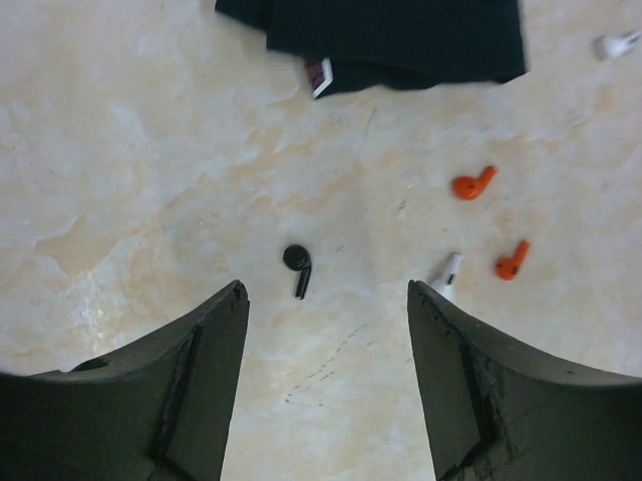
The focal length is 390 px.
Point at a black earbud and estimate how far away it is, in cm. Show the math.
Position in the image: (298, 262)
Endpoints: (292, 245), (306, 288)
Size in the image = sqrt((306 - 292)^2 + (288 - 245)^2) = 45 px
Physical size ≈ 2.7 cm
Distance from the camera = focal length * physical size / size in the image = 390 * 2.7 / 45 = 23.4 cm
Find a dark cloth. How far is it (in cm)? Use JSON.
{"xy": [402, 34], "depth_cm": 20.5}
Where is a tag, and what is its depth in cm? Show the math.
Position in the image: (319, 74)
Endpoints: (316, 60), (324, 90)
Size in the image = sqrt((324 - 316)^2 + (90 - 60)^2) = 31 px
Physical size ≈ 1.7 cm
Distance from the camera = focal length * physical size / size in the image = 390 * 1.7 / 31 = 21.4 cm
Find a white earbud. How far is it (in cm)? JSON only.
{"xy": [447, 274], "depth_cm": 24.3}
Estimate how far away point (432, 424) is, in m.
0.112
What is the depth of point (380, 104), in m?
0.243
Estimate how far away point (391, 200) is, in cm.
24.6
